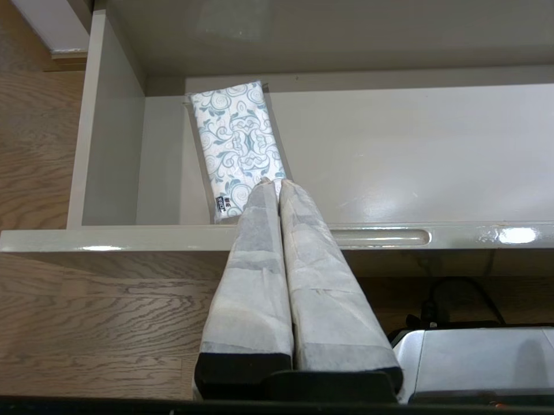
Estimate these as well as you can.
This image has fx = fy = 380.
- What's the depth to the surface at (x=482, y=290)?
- approximately 0.865 meters
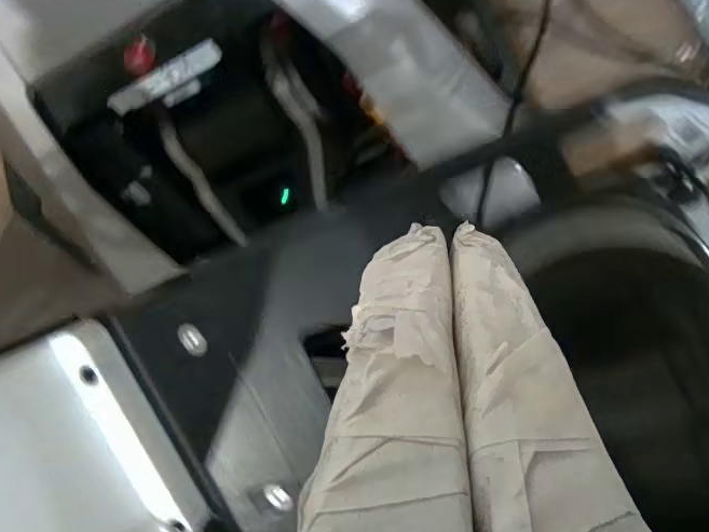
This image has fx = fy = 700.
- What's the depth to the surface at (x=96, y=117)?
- approximately 0.696 meters
